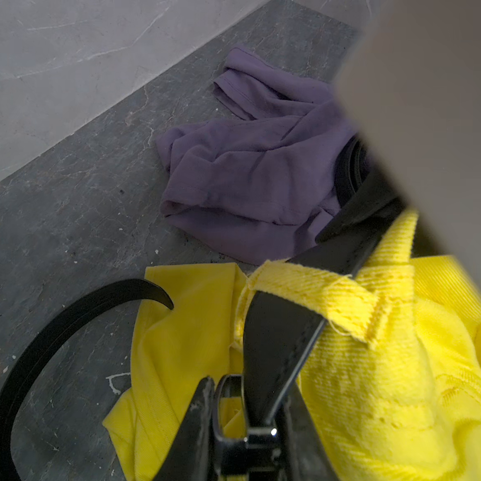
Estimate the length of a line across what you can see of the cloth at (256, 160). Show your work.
Actual size ≈ 27.0 cm
Edge pixels: (178, 126), (335, 195)
Apparent size = √((335 - 178)² + (195 - 126)²) = 171 px
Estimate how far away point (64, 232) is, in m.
0.413
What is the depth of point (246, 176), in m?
0.411
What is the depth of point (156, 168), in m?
0.459
